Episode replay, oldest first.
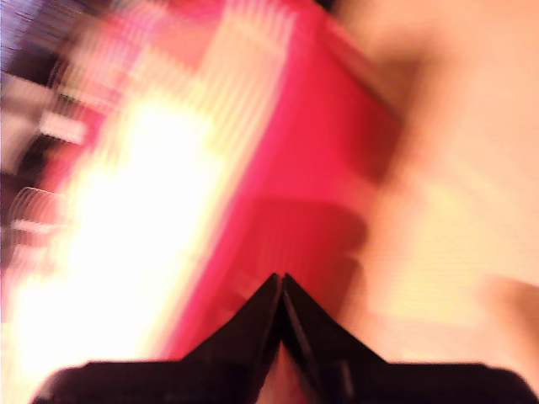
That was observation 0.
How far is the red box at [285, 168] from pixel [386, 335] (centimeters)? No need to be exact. ~12 cm
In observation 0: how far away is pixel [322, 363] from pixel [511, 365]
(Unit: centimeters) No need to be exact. ~16 cm
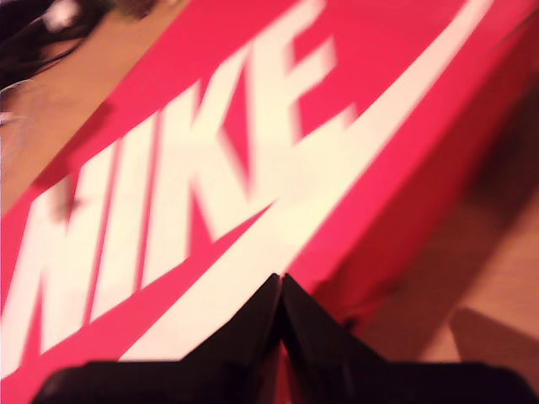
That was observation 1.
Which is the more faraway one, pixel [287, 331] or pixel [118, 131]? pixel [118, 131]
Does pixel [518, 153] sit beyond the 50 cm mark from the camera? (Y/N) N
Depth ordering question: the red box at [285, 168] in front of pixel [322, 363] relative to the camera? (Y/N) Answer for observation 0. N
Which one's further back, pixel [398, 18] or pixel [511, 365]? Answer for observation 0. pixel [398, 18]
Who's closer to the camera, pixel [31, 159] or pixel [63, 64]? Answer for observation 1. pixel [31, 159]
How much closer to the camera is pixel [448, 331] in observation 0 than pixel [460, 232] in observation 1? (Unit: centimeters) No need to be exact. 4 cm
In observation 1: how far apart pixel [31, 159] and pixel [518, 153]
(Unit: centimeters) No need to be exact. ~59 cm
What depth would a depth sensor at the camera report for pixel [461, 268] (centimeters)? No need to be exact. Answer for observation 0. ~22 cm
